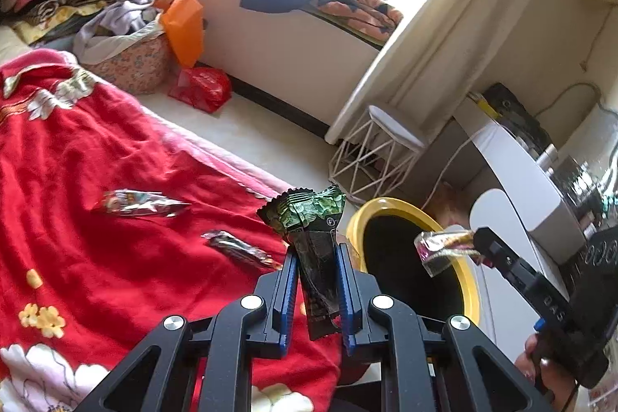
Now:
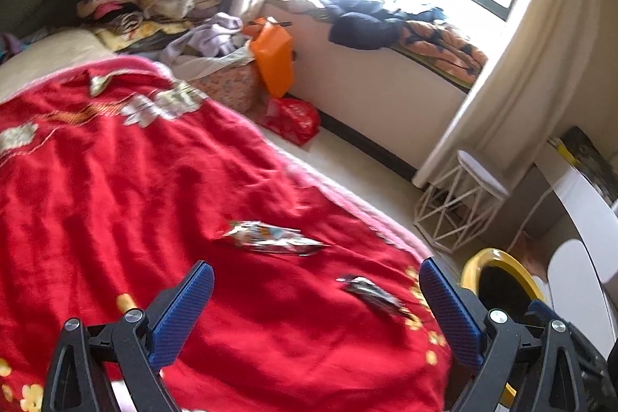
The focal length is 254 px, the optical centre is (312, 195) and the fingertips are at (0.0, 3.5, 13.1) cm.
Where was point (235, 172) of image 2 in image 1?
[113, 147]
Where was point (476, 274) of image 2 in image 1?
[360, 223]
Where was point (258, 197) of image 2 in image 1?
[130, 167]
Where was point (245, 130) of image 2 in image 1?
[128, 106]
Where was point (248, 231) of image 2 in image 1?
[117, 198]
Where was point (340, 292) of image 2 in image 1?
[203, 247]
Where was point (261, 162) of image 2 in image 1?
[137, 134]
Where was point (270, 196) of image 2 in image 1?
[141, 164]
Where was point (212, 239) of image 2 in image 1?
[90, 210]
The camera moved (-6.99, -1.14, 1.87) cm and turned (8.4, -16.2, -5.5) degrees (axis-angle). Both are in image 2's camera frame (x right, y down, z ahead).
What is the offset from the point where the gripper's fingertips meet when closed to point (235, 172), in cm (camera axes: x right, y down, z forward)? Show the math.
In image 1: (113, 147)
Lens distortion: too large to triangulate
Depth ~ 25.5 cm
Right of the camera ~ -8.0 cm
Down from the camera ~ -2.4 cm
Offset = (right, down, depth) - fingertips = (-8.0, -2.4, 25.5) - (0.0, 3.5, 13.1) = (-8.0, -5.9, 12.4) cm
If I closed now, would that point be between the fingertips? no
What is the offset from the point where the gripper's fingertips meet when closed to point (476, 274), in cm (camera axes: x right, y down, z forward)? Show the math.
In image 1: (360, 223)
Lens distortion: too large to triangulate
Depth ~ 27.2 cm
Right of the camera ~ 21.7 cm
Down from the camera ~ 10.5 cm
Offset = (right, down, depth) - fingertips = (21.7, 10.5, 27.2) - (0.0, 3.5, 13.1) = (21.7, 7.0, 14.1) cm
If I closed now, would that point be between the fingertips? no
